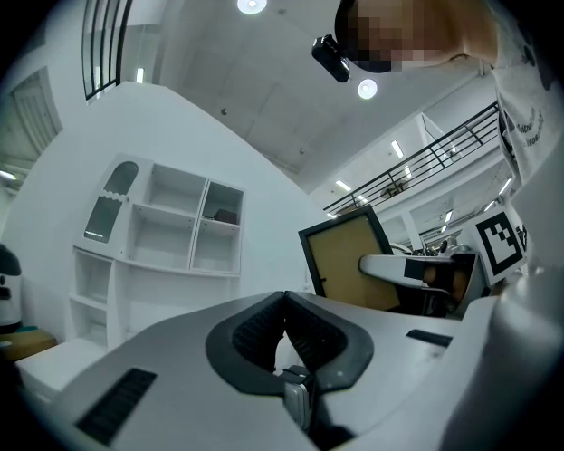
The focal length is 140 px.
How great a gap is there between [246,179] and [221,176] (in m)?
0.293

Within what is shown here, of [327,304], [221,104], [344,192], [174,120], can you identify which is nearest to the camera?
[327,304]

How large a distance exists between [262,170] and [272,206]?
52.0 centimetres

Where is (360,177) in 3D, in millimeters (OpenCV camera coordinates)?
(2455, -1520, 3783)

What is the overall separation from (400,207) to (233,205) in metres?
3.671

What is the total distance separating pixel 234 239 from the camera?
960 millimetres

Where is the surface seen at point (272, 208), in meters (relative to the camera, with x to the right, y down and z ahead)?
(-0.104, -0.192, 1.551)

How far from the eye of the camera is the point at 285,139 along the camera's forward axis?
3608 millimetres

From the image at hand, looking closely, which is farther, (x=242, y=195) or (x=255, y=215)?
(x=255, y=215)

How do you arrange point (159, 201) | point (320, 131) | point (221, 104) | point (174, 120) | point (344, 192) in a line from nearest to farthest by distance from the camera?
point (159, 201) → point (174, 120) → point (221, 104) → point (320, 131) → point (344, 192)

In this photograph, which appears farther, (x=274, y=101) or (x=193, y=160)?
(x=274, y=101)

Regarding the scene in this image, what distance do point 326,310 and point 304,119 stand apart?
4188mm

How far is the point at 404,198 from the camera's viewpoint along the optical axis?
257.0 cm

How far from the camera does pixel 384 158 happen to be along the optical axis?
3097mm

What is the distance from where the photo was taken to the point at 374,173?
3.561m

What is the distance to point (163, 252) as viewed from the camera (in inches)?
30.01

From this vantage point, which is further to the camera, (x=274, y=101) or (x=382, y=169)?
(x=382, y=169)

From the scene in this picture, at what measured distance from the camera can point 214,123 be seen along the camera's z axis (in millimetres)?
1482

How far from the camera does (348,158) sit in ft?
11.130

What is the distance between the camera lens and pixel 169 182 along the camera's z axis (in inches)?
33.44

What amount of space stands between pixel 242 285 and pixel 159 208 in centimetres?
80.0

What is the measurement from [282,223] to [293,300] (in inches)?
57.15

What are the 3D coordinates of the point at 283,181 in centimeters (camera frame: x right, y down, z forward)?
(2.5, -62.4, 188.2)
